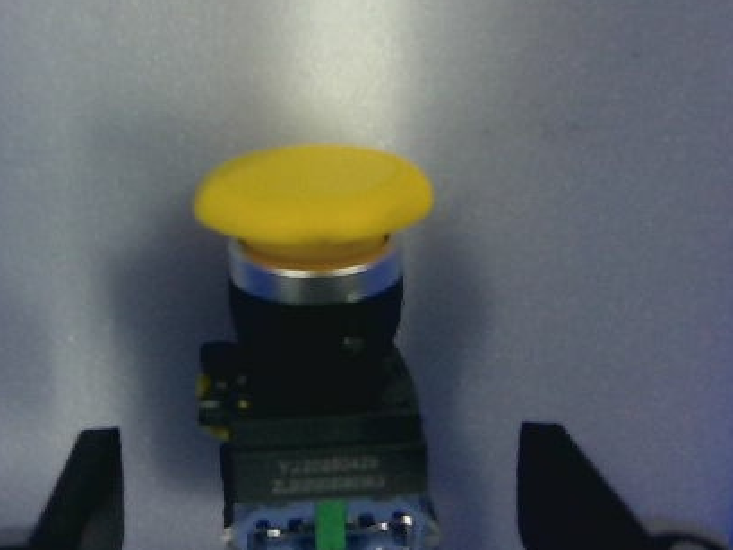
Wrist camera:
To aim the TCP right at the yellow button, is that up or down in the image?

In this camera frame, the fingers aim at the yellow button once they move up.

